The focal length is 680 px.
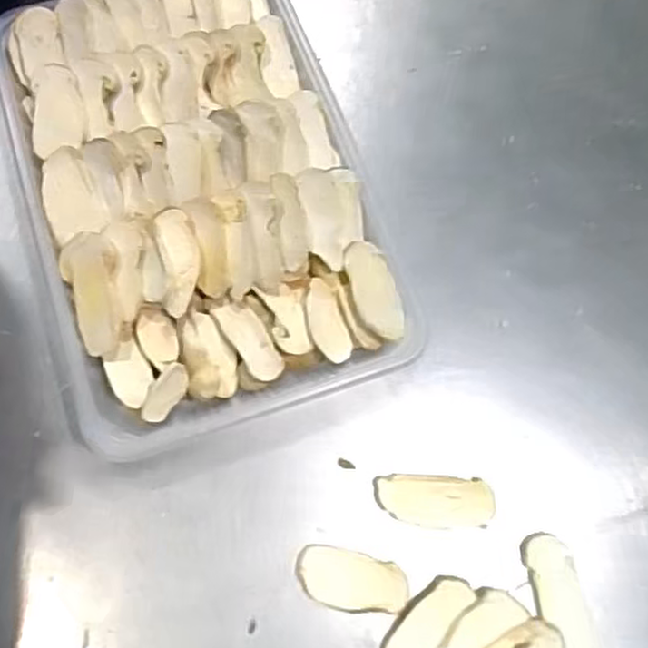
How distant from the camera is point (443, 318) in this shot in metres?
0.354

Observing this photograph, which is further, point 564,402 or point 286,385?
point 564,402

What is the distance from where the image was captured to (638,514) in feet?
1.153

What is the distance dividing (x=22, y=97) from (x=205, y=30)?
103 mm

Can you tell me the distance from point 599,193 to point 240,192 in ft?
0.630

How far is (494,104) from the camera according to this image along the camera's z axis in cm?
38.4

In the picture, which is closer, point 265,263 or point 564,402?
point 265,263

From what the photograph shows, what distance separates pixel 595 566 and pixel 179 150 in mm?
258

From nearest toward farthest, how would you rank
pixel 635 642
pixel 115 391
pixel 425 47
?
1. pixel 115 391
2. pixel 635 642
3. pixel 425 47

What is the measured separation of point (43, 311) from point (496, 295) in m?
0.224

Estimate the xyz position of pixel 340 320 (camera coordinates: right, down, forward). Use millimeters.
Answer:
(6, -3, 330)

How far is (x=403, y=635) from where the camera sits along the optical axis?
1.056 feet

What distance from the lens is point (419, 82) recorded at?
377mm

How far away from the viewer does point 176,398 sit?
0.307 metres

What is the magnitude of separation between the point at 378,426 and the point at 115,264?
0.466ft

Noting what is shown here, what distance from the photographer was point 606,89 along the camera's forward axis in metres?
0.393

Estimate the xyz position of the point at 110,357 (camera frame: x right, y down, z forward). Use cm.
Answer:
(-9.7, 1.5, 30.2)

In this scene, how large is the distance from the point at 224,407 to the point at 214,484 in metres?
0.035

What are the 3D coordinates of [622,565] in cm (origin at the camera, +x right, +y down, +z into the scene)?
(12.3, 9.9, 34.7)

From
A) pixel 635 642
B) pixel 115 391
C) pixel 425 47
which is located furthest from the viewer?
pixel 425 47

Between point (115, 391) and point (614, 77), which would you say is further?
point (614, 77)

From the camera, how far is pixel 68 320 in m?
0.303

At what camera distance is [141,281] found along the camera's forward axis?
0.300 metres
